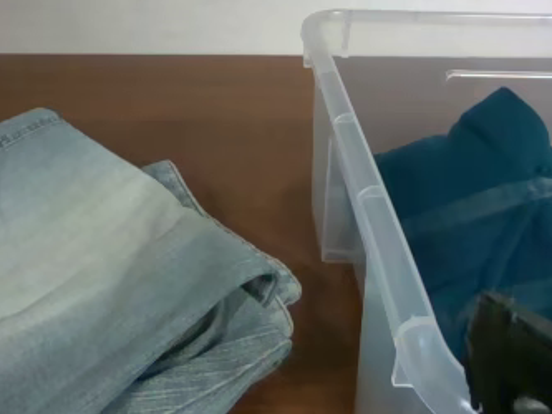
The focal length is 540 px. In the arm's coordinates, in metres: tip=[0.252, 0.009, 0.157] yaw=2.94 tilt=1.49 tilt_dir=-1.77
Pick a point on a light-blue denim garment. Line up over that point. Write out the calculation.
Light-blue denim garment: at (118, 325)
Spot straight below the gripper: below the image
Error right in the image ~ -0.040 m
Error up in the image ~ 0.102 m
Image right, in the arm's axes = (cos(yaw), sin(yaw)) = (cos(2.94), sin(2.94)) = (-0.980, 0.200)
Image up, in the arm's axes = (-sin(yaw), cos(yaw)) = (-0.200, -0.980)
Move = error right * image right + error up * image up = -0.040 * (-0.980, 0.200) + 0.102 * (-0.200, -0.980) = (0.019, -0.108) m
Target = tip + move = (0.252, 0.009) + (0.019, -0.108) = (0.271, -0.099) m
Length of the move = sqrt(0.019**2 + (-0.108)**2) = 0.110 m
Already lined up (within 0.02 m)? 0.110 >= 0.02, so no
